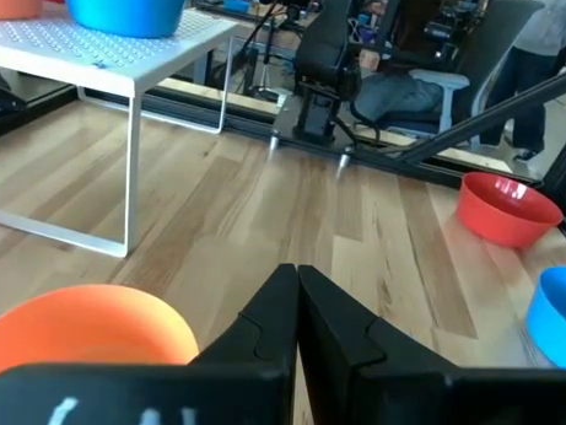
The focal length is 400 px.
> How far into the scene is the surface at (171, 290), counting from the camera?
A: 32.5 centimeters
B: 22.9 centimeters
A: 32.5 centimeters
> I want the one farther from the camera, the surface at (426, 26) or the surface at (48, 261).
A: the surface at (426, 26)
B: the surface at (48, 261)
A: the surface at (426, 26)
> I want the depth gap: how far behind the surface at (496, 219) is the surface at (505, 188)?
A: 11.4 centimeters
B: 7.7 centimeters
B: 7.7 centimeters
> What is the true 3D distance from the surface at (426, 26) to the surface at (92, 304)?
A: 98.4 centimeters
B: 254.1 centimeters
C: 158.1 centimeters
D: 61.2 centimeters
C: 158.1 centimeters
> Tell which is farther away: the surface at (11, 127) or the surface at (92, 304).
A: the surface at (11, 127)
B: the surface at (92, 304)
A: the surface at (11, 127)
